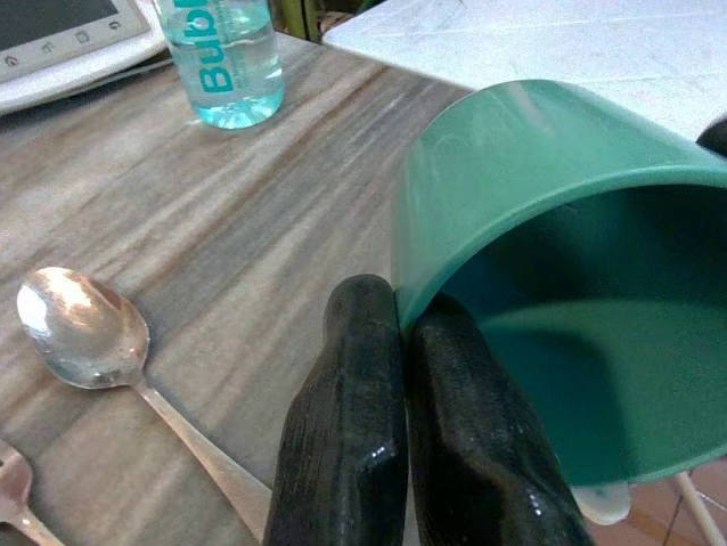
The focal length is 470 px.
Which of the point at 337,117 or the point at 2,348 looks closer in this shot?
the point at 2,348

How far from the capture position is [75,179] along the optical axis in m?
0.292

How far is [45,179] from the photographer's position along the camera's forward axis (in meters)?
0.295

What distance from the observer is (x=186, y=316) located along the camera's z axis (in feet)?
0.705

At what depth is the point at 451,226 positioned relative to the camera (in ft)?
0.264

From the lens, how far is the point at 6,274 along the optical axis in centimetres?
24.1

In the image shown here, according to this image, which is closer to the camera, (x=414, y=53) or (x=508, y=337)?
(x=508, y=337)

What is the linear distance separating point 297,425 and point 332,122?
0.281 m

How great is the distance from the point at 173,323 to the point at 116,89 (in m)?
0.256

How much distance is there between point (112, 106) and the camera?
1.149ft

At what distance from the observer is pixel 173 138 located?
12.45 inches

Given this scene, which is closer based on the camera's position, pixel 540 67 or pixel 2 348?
pixel 2 348

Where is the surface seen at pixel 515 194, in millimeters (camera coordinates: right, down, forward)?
(25, -13, 74)

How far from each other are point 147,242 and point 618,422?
0.763ft

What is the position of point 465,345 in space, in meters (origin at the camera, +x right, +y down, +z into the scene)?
(0.016, 0.011, 0.070)

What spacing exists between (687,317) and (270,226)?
19.4cm

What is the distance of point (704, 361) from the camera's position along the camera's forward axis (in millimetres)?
109
